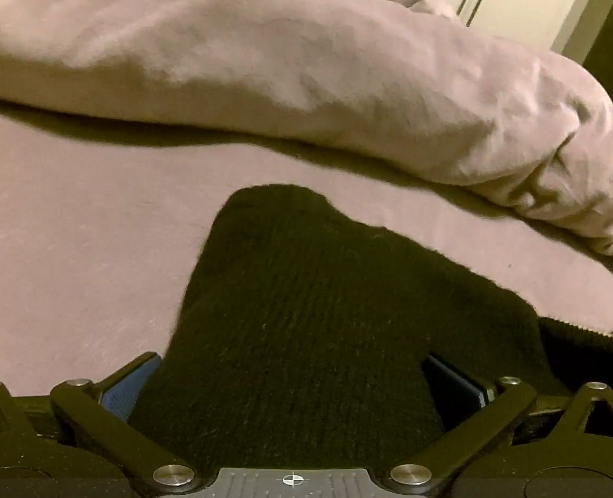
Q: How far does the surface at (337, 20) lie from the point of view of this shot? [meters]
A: about 0.241 m
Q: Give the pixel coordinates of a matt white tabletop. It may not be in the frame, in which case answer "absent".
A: absent
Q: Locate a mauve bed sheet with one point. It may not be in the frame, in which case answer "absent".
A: (11, 240)
